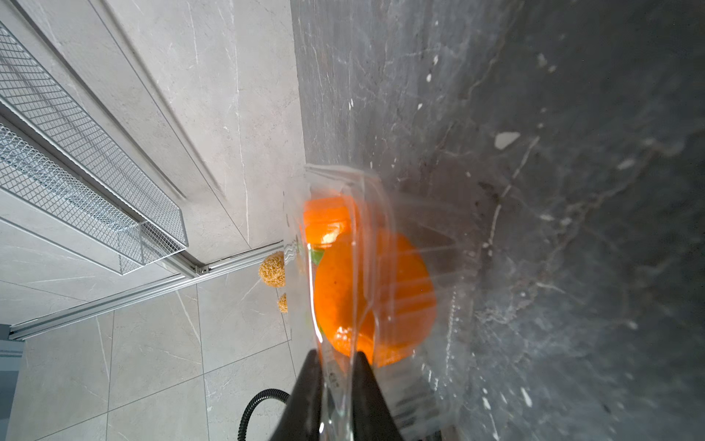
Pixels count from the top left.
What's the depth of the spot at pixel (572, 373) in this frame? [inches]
Somewhere near 3.2 inches.
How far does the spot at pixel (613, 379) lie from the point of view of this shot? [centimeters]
Maybe 7.1 centimeters.
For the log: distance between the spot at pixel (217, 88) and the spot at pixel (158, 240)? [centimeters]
About 32.5 centimeters.
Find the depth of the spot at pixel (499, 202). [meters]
It's roughly 0.092 meters from the lens.
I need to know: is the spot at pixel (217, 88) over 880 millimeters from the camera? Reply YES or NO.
NO
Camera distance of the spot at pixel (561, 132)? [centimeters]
It's roughly 6.7 centimeters from the lens.
